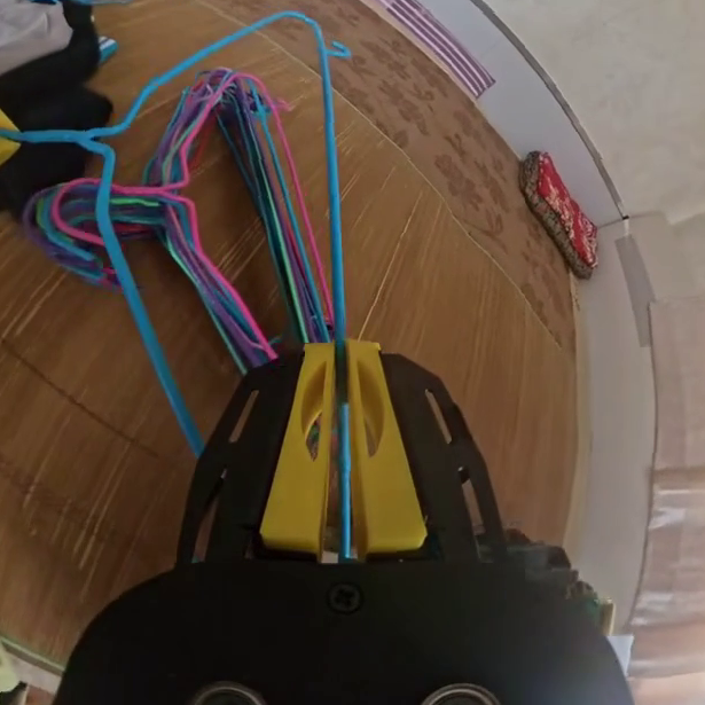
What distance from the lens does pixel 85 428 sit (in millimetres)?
289

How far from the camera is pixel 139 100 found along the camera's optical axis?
0.386m

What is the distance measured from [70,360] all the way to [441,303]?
0.724 meters

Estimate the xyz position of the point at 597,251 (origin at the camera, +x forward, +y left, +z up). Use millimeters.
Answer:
(1678, -1609, 650)

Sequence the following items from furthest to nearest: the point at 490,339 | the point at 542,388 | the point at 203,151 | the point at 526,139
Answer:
the point at 526,139 > the point at 542,388 > the point at 490,339 > the point at 203,151

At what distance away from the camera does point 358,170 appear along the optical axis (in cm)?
67.3

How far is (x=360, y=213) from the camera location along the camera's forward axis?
0.640 m

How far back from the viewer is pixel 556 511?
3.022ft

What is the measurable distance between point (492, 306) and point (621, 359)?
3.361ft

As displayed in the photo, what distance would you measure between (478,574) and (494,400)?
2.722 ft

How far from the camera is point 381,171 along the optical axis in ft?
2.381

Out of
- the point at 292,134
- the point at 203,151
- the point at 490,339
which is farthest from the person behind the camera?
the point at 490,339

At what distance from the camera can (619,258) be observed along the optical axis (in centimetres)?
154.9

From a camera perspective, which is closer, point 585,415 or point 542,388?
point 542,388

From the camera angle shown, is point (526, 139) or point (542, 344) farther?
point (526, 139)

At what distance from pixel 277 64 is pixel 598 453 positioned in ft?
6.005

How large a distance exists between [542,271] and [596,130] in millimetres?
1131

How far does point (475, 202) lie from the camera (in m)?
1.034

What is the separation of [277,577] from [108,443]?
380mm

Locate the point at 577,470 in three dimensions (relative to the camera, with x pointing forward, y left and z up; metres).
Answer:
(1.076, -0.921, -0.484)

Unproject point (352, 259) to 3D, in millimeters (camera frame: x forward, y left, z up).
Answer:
(594, 0, 177)

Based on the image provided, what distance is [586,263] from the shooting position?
1.583m

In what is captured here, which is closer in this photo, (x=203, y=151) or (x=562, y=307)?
(x=203, y=151)
